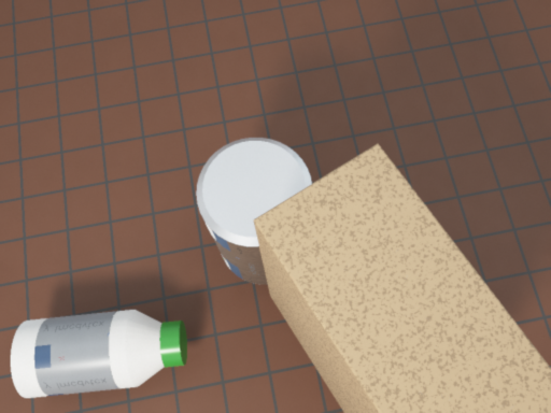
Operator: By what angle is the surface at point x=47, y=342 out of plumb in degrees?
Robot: 75°
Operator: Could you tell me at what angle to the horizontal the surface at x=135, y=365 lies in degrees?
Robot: 46°
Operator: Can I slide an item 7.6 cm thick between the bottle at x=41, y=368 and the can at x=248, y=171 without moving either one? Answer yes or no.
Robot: no
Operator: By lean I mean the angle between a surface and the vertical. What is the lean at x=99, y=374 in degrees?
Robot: 49°
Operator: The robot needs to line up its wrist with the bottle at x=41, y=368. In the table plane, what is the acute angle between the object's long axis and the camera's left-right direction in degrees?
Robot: 6°
